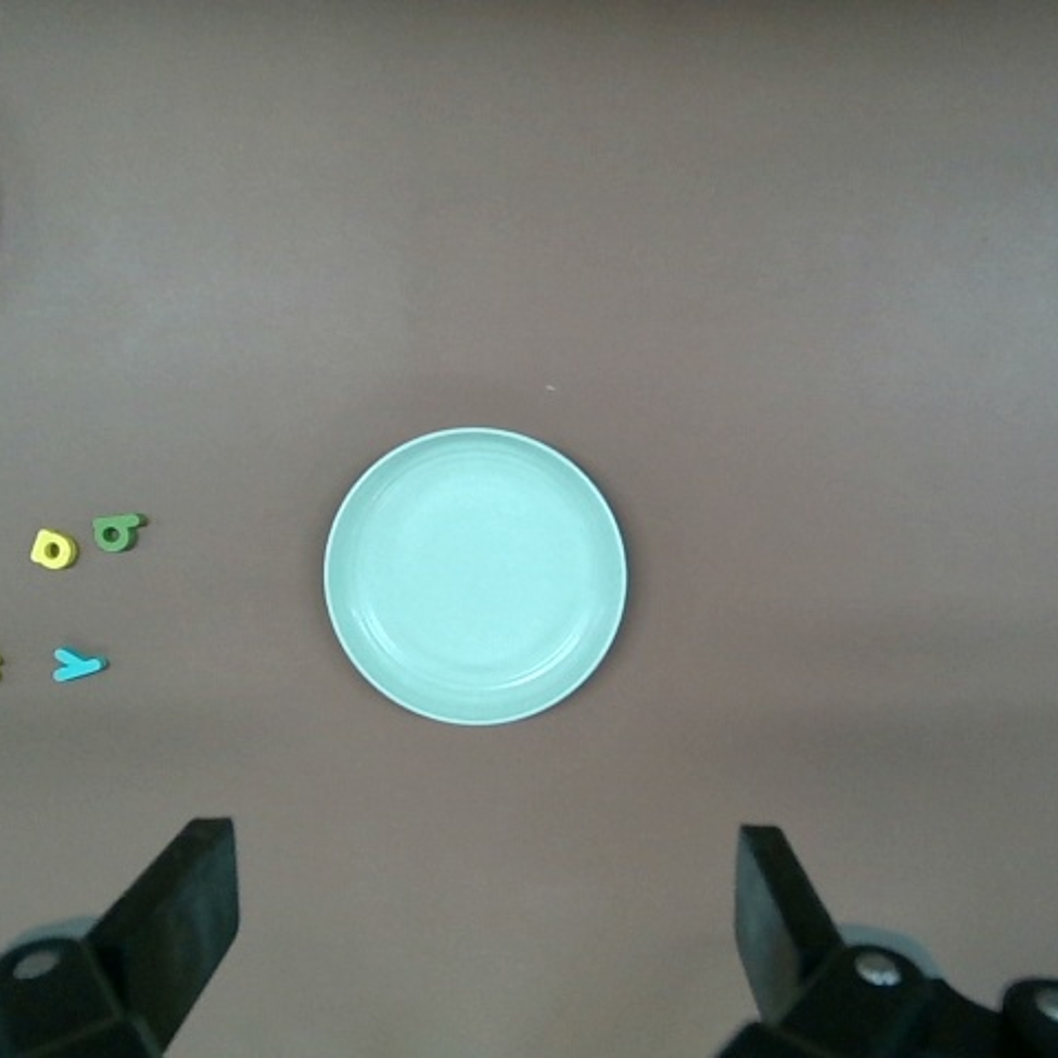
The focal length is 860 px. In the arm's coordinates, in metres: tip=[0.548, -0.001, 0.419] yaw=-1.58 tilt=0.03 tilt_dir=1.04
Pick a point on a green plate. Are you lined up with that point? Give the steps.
Green plate: pixel (472, 578)
Spot straight below the gripper: (541, 557)
Gap right in the image ≈ -0.048 m
Gap up in the image ≈ -0.014 m
Image right, in the arm's axes = (cos(yaw), sin(yaw)) = (cos(-1.58), sin(-1.58)) = (-0.009, -1.000)
Image up, in the arm's axes = (-sin(yaw), cos(yaw)) = (1.000, -0.009)
Move = gap right × image right + gap up × image up = -0.048 × (-0.009, -1.000) + (-0.014) × (1.000, -0.009) = (-0.014, 0.048) m
Goal = tip + move = (0.548, -0.001) + (-0.014, 0.048) = (0.534, 0.047) m
Distance to move = √((-0.014)² + 0.048²) = 0.050 m
Lined up (within 0.02 m)? 0.050 ≥ 0.02, so no
